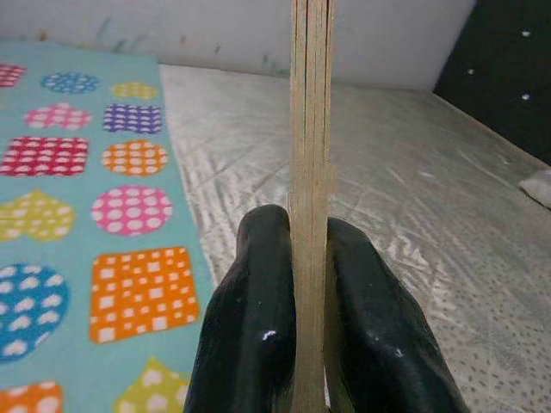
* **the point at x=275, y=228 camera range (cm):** 8.2
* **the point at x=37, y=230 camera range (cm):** 52.9
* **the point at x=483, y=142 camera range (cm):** 128.6
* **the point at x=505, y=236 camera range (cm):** 81.2
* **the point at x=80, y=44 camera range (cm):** 110.1
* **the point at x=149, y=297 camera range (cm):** 48.2
